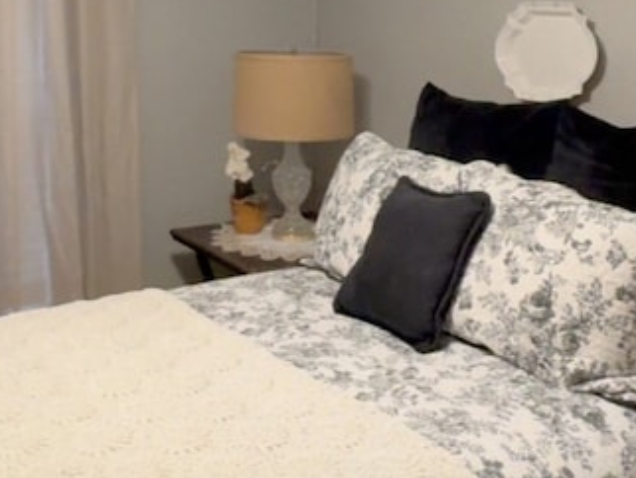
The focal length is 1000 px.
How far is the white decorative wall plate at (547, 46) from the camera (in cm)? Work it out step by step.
Edges: (494, 54), (600, 54)
True span: about 31.8 cm
Span in pixels = 600 - 494 = 106 px
Depth = focal length * true span / span in pixels = 1000 * 31.8 / 106 = 300.0 cm
